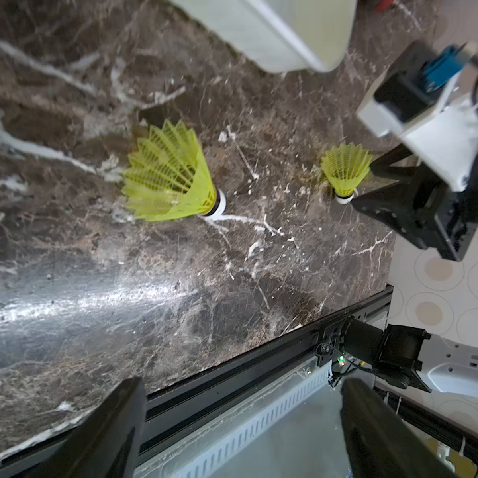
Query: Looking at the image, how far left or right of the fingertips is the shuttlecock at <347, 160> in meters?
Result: right 0.147 metres
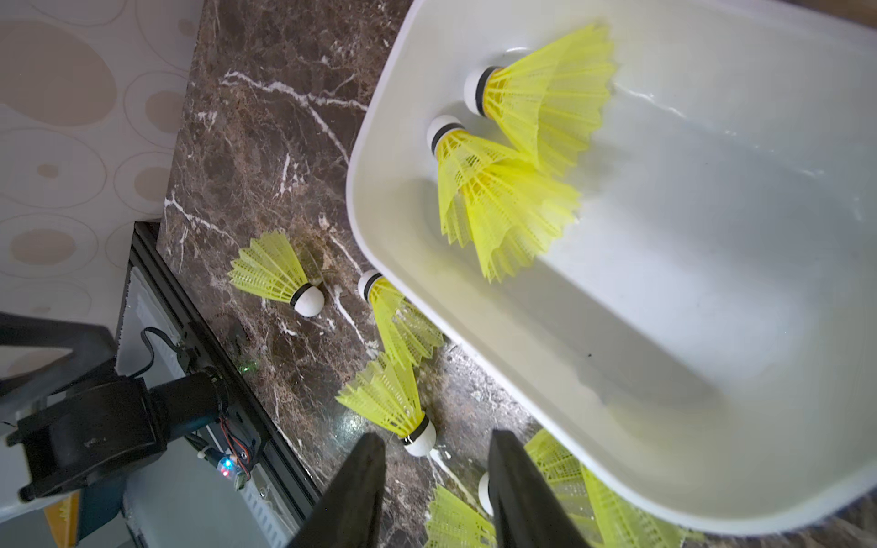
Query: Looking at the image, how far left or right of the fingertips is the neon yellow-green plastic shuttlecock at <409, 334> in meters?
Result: left 0.021 metres
